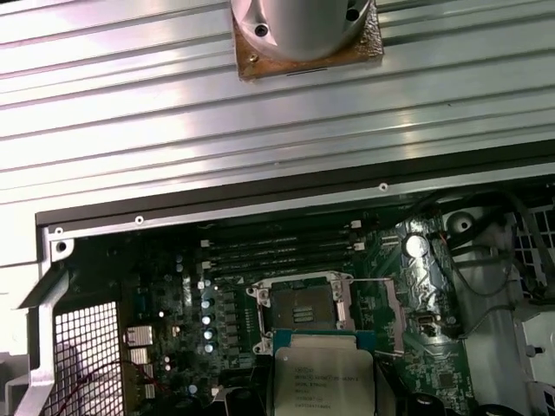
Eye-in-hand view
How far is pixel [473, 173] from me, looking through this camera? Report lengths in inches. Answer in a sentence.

Seen from the camera, pixel [473, 173] lies at a depth of 7.2in.

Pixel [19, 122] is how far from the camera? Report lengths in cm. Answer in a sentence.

Seen from the camera, pixel [19, 122] lies at a depth of 38.7cm.

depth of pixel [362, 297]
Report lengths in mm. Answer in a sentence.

Pixel [362, 297] is at a depth of 323mm.

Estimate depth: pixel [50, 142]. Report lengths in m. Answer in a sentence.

The range from the camera to pixel [50, 142] is 0.383m.

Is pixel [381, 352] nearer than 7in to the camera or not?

nope

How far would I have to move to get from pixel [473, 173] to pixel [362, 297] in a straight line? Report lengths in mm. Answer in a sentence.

Pixel [473, 173] and pixel [362, 297] sit about 175mm from each other.

